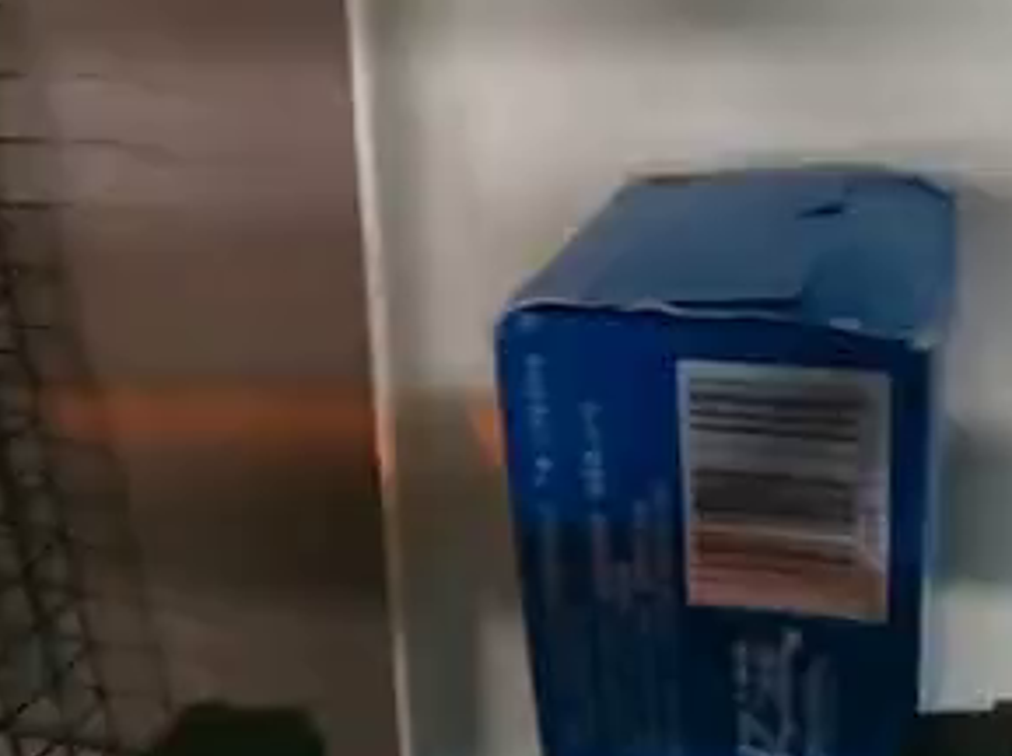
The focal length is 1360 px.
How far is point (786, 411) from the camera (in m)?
0.161
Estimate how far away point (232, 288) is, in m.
0.255
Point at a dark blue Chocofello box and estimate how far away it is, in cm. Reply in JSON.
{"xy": [716, 369], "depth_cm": 16.2}
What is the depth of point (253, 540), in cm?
27.6
